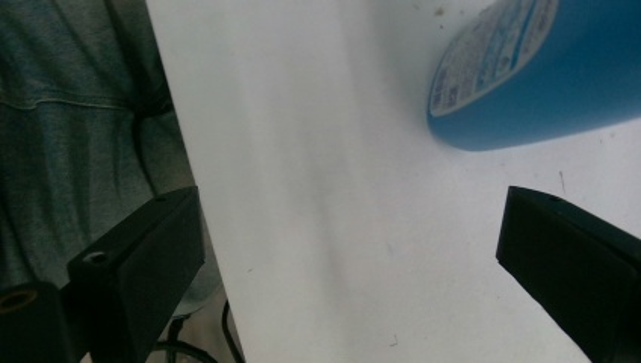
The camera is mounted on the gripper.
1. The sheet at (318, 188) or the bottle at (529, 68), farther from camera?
the sheet
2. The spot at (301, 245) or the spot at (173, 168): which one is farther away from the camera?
the spot at (173, 168)
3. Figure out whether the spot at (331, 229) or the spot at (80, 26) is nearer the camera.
the spot at (331, 229)
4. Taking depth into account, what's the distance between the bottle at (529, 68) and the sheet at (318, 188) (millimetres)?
135 mm
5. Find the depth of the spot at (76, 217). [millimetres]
285 mm
